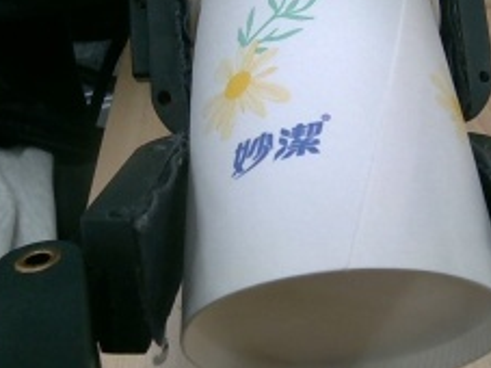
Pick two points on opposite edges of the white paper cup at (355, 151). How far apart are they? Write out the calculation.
True size ≈ 4.7 cm
Edge pixels: (191, 151), (470, 151)
Size in the image = 470 - 191 = 279 px
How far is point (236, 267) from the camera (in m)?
0.063
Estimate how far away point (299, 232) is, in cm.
6.2
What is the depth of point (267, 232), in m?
0.063
